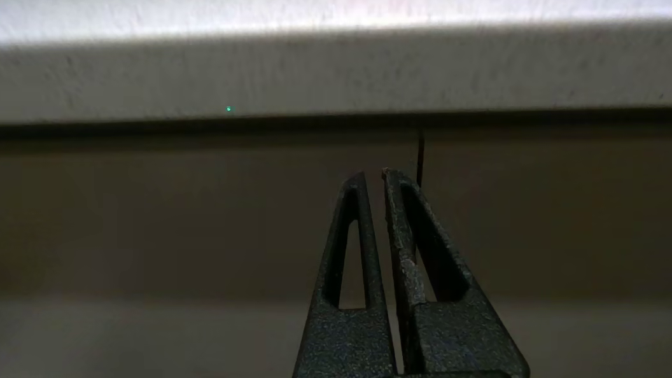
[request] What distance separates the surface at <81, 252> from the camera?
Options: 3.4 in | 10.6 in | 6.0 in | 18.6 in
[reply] 10.6 in
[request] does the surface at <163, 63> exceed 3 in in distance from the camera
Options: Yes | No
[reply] Yes
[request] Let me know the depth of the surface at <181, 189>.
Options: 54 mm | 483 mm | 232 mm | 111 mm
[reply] 232 mm
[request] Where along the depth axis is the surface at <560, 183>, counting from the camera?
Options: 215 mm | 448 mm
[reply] 215 mm
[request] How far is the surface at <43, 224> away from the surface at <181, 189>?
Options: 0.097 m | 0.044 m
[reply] 0.097 m
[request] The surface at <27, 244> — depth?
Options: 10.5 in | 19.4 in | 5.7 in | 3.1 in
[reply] 10.5 in
